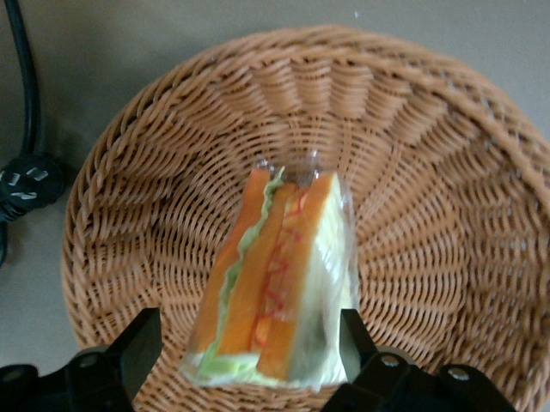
**dist the spot at <229, 113> to the basket @ <430, 172>?**
About 12.7 centimetres.

**Straight-line distance, the spot at <536, 215> to the sandwich @ <279, 284>?**
About 14.0 centimetres.

**need distance the spot at <126, 366> to the spot at <453, 81>**
About 18.0 centimetres.

